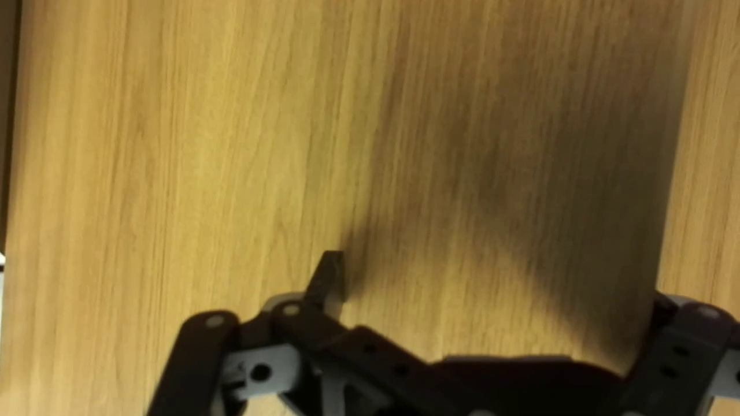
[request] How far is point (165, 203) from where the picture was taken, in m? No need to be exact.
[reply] Measured from the camera, point (165, 203) is 0.19 m away.
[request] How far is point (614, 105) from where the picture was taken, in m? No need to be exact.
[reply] Measured from the camera, point (614, 105) is 0.12 m away.
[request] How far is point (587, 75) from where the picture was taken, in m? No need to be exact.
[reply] Measured from the camera, point (587, 75) is 0.12 m away.
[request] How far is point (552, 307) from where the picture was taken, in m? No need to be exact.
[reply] Measured from the camera, point (552, 307) is 0.13 m away.
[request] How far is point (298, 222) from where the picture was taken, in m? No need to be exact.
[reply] Measured from the camera, point (298, 222) is 0.16 m away.
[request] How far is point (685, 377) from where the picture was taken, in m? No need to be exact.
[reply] Measured from the camera, point (685, 377) is 0.08 m away.
